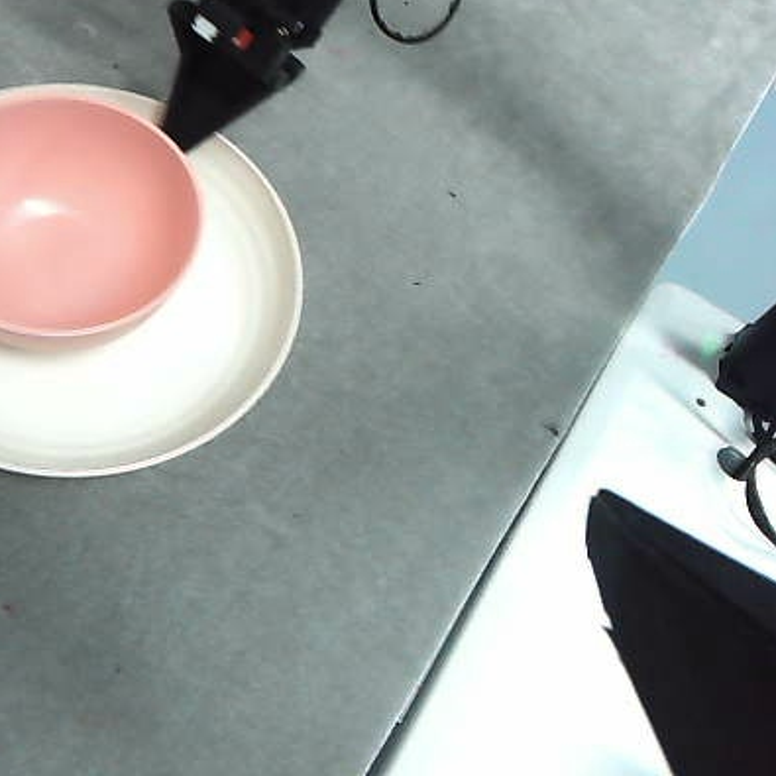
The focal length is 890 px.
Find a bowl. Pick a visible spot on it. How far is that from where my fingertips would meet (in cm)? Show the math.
Where the fingertips would meet: pixel (267, 520), depth ≈ 12.3 cm
Bowl: pixel (52, 215), depth ≈ 45.1 cm
Forward = object depth - fingertip depth = 45.1 - 12.3 = 32.8 cm
Right of the fingertips ≈ -10.6 cm
Down from the fingertips ≈ -7.6 cm
Straight-line distance = sqrt(forward^2 + right^2 + down^2) = sqrt(32.8^2 + (-10.6)^2 + (-7.6)^2) = 35.3 cm
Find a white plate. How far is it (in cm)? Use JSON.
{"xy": [130, 401], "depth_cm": 40.8}
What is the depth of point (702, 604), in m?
0.093
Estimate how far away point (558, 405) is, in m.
0.477
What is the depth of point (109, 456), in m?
0.385
